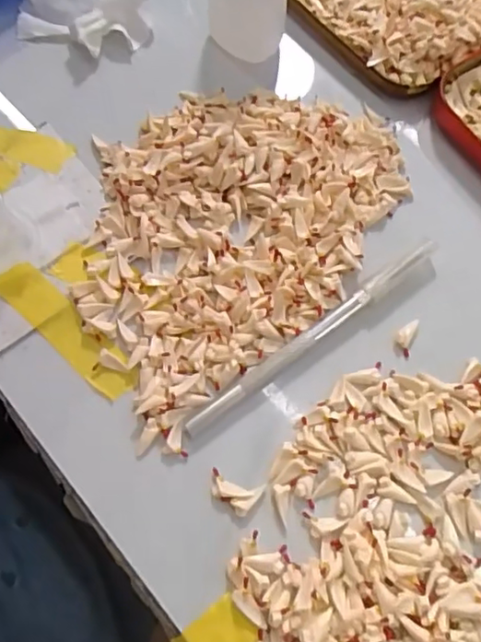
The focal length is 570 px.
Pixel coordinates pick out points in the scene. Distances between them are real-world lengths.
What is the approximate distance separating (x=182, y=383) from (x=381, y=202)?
0.441 ft

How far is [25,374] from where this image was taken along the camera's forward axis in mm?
259

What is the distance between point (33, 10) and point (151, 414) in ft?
0.84

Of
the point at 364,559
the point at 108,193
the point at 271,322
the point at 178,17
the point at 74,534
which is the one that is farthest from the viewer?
the point at 74,534

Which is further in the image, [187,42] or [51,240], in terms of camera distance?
[187,42]

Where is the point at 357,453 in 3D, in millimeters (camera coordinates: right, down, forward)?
(49, 55, 247)

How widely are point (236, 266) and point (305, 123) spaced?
0.09m

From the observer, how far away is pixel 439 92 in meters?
0.30

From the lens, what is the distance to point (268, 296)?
0.26 meters

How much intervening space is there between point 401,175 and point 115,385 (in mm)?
179

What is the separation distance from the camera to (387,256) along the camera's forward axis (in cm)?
27.4

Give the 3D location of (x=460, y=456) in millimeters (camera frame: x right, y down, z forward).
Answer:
(92, 56, 247)

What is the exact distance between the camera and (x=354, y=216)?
0.28 metres

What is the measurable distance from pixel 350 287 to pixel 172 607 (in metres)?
0.15

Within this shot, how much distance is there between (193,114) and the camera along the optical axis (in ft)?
0.98

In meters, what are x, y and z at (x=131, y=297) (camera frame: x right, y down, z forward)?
(-0.052, -0.012, 0.269)

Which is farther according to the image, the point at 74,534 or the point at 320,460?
the point at 74,534

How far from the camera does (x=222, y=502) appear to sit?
24.1cm

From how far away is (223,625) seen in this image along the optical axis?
22.9cm

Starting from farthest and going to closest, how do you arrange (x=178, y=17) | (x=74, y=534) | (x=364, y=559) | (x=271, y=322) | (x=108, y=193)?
(x=74, y=534) > (x=178, y=17) > (x=108, y=193) > (x=271, y=322) > (x=364, y=559)

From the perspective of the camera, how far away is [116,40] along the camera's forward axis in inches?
12.68

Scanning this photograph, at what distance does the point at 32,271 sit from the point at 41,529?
21.5 centimetres

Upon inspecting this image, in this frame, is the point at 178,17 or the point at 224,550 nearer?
the point at 224,550
